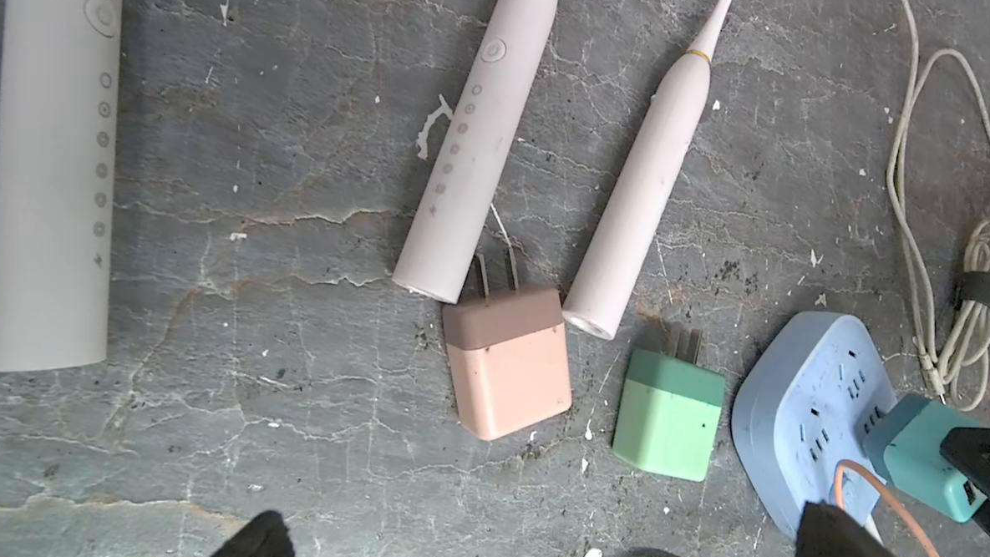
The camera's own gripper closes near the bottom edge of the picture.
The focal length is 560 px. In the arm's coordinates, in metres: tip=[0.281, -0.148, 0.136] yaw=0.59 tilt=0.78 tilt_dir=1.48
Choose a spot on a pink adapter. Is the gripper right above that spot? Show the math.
Pink adapter: pixel (509, 362)
Where the gripper would land: (366, 420)
Gap right in the picture ≈ 0.042 m
Gap up in the picture ≈ 0.019 m
Picture right, in the arm's axes = (cos(yaw), sin(yaw)) = (cos(0.59), sin(0.59)) = (0.831, 0.556)
Picture up, in the arm's axes = (-sin(yaw), cos(yaw)) = (-0.556, 0.831)
Move = gap right × picture right + gap up × picture up = 0.042 × (0.831, 0.556) + 0.019 × (-0.556, 0.831) = (0.024, 0.039) m
Target = tip + move = (0.281, -0.148) + (0.024, 0.039) = (0.305, -0.109) m
Distance to move = √(0.024² + 0.039²) = 0.046 m
Lined up (within 0.02 m)? 0.046 ≥ 0.02, so no
